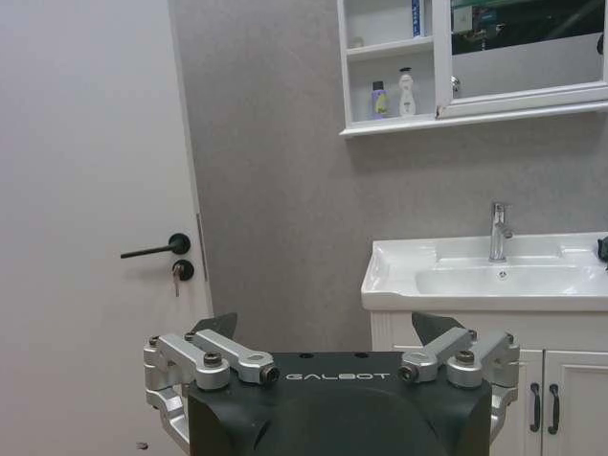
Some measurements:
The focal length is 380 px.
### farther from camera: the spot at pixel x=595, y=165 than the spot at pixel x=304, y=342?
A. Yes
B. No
B. No

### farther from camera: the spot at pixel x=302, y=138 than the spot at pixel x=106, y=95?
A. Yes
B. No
A. Yes

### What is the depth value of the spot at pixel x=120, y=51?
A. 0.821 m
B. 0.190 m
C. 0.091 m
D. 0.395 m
A. 0.821 m

